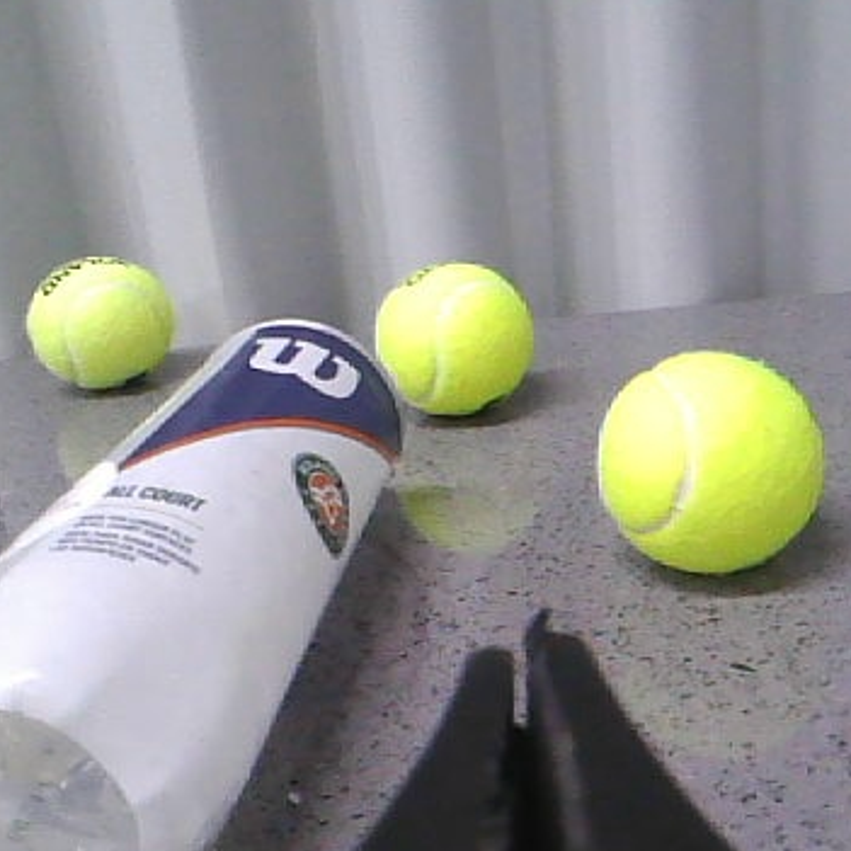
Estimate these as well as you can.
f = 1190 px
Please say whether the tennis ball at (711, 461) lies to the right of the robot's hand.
yep
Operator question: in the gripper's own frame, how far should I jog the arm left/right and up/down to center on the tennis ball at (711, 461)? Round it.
right 5 cm, down 6 cm
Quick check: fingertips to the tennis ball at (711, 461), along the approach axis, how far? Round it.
about 21 cm
